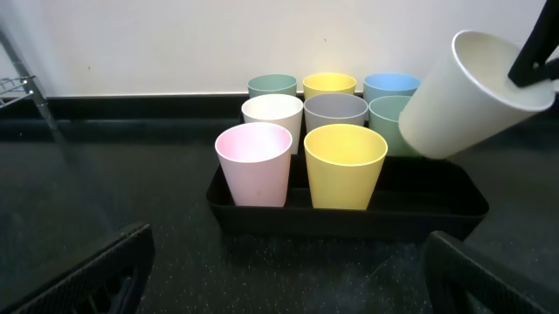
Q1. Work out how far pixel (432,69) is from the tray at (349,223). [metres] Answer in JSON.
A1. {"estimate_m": 0.145}

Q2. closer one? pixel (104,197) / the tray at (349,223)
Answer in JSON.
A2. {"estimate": "tray at (349,223)"}

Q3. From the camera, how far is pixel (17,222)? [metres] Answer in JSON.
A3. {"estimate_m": 0.327}

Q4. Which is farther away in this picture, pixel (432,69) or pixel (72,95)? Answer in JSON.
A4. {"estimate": "pixel (72,95)"}

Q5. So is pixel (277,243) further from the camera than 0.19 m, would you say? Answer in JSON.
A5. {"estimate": true}

